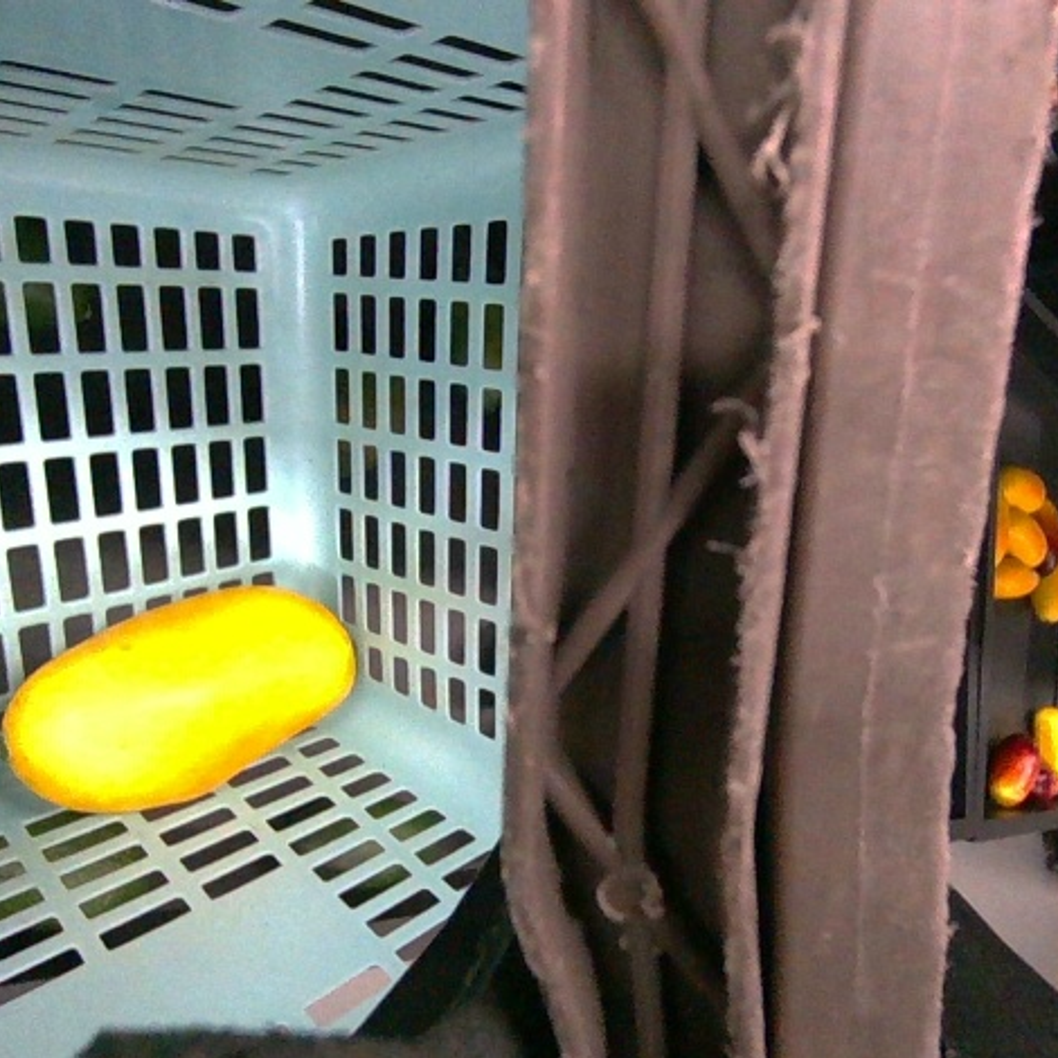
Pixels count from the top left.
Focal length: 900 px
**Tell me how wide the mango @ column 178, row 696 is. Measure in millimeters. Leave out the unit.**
64

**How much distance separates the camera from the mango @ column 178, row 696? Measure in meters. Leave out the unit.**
0.284

